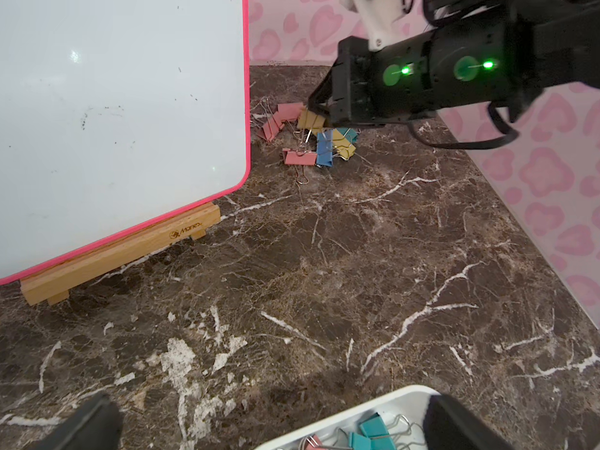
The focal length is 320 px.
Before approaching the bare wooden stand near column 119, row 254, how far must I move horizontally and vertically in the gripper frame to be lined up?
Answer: left by 14.4 cm / down by 7.3 cm
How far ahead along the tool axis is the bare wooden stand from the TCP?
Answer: approximately 20.0 cm
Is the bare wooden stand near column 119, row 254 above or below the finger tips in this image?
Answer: above
